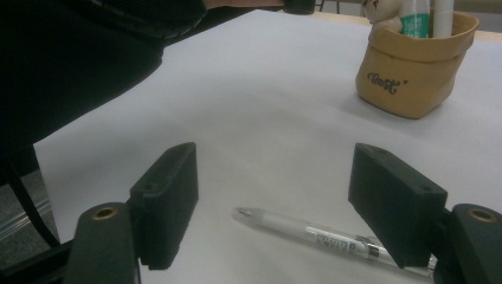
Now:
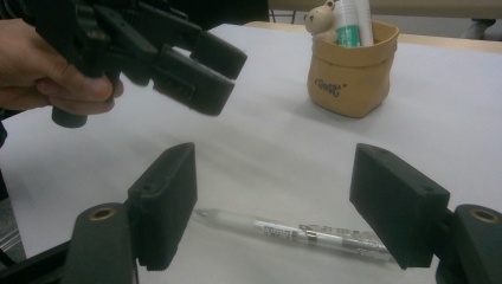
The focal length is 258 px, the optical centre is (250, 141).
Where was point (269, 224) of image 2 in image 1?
[322, 232]
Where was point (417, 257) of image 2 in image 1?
on the gripper
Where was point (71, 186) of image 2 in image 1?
[104, 171]
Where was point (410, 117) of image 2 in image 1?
[476, 122]
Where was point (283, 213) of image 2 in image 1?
[335, 220]
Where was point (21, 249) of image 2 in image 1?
[56, 232]
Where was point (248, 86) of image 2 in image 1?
[286, 77]
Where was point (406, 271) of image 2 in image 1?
out of view
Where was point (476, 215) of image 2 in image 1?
on the gripper
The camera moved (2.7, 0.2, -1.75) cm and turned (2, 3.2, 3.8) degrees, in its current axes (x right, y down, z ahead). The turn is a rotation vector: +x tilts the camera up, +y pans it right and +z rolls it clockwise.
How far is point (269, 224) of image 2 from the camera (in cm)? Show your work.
In image 1: (322, 232)
Lens distortion: small
Without the rotation = (322, 232) rotated by (-2, -3.2, -3.8) degrees = (314, 236)
Shift in x = 314 - 269 = 45 px
Pixels from centre = 314 - 250 = 64 px
Depth = (focal length · move right - pixels from centre · move ahead) / shift = (258 · 2.7 - 64 · (-1.75)) / 45 = (696.6 - (-112)) / 45 = 808.6 / 45 = 18.0 cm
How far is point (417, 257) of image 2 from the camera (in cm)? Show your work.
In image 1: it moves with the camera, so can't triangulate
Depth ≈ 7.1 cm
